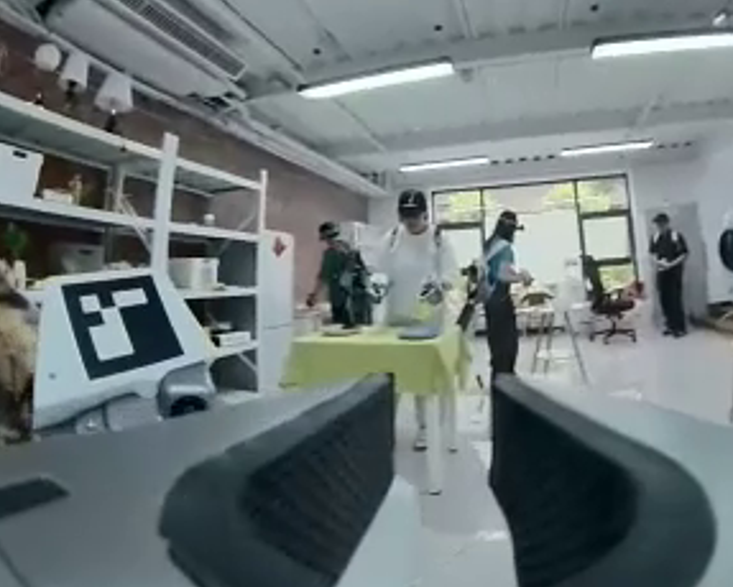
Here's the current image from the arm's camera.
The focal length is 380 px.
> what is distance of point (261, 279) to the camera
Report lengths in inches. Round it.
About 124 inches
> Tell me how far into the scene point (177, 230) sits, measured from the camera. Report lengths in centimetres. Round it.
About 236 centimetres
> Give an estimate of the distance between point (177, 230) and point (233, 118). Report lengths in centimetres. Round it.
About 145 centimetres
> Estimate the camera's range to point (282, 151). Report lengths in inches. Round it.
About 156 inches
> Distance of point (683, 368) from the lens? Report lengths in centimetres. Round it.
About 283 centimetres
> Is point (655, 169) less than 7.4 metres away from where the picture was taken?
Yes
